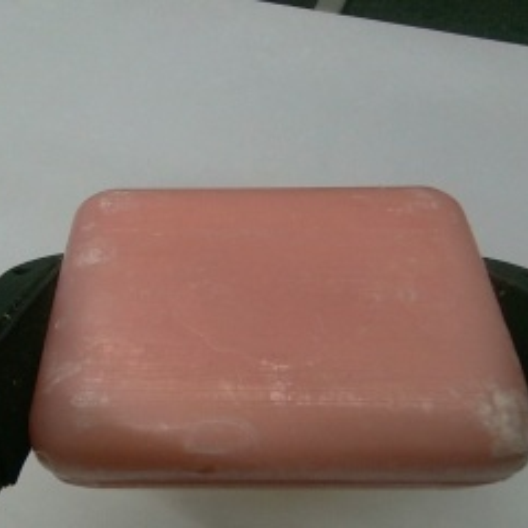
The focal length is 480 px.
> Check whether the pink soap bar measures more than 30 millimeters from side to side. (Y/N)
Y
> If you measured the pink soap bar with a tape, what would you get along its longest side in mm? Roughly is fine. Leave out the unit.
70
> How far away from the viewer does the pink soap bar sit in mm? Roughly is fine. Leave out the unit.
71
